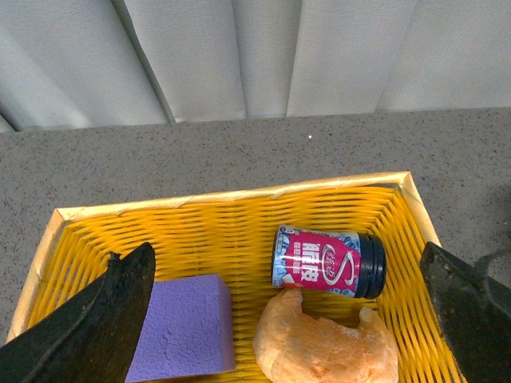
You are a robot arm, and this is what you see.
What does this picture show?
A yellow tray on a grey surface holds a purple block, a small can lying on its side and a light-brown croissant-shaped item, with dark gripper fingers at the photo's edges.
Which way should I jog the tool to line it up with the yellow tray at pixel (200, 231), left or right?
left
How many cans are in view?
There is one can.
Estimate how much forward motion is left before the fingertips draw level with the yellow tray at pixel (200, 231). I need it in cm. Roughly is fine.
13
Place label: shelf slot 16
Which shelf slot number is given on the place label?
The label gives shelf slot 16.
